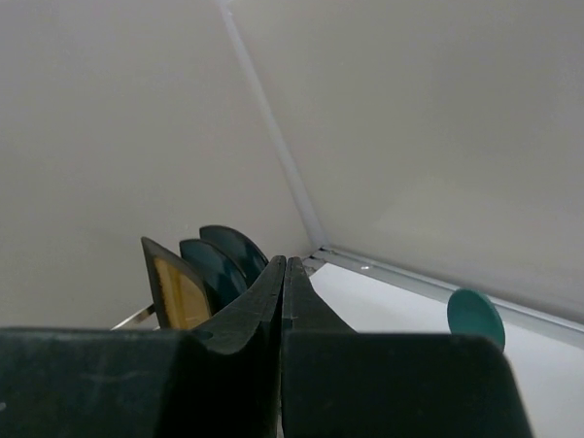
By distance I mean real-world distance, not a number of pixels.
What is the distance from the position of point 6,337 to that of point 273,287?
7.8cm

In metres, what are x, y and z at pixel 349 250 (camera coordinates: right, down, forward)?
(0.114, 0.062, 0.758)

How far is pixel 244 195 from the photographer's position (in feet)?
2.32

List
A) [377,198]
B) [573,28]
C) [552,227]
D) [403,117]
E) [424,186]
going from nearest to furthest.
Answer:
[573,28]
[552,227]
[403,117]
[424,186]
[377,198]

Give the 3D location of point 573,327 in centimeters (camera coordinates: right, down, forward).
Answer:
(33.4, 12.9, 43.9)

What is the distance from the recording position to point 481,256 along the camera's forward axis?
0.51 metres

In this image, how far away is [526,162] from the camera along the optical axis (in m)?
0.40

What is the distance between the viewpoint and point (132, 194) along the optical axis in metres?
0.59

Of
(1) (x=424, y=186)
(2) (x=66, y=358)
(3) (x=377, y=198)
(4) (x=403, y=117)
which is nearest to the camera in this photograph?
(2) (x=66, y=358)

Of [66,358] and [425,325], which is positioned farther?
[425,325]

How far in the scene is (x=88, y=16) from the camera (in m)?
0.52

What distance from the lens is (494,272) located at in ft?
1.68

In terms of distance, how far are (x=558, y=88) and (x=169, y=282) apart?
0.45 meters

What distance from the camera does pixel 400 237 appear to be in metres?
0.62

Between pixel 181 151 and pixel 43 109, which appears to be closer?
pixel 43 109

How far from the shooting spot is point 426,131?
47.6 cm

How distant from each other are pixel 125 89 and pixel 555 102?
543 mm

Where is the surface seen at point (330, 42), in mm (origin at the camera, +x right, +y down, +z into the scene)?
(53, -242, 517)

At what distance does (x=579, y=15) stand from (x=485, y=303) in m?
0.27

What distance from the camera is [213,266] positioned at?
40.8cm

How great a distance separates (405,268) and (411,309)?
117 mm

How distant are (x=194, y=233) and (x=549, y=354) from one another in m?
0.53
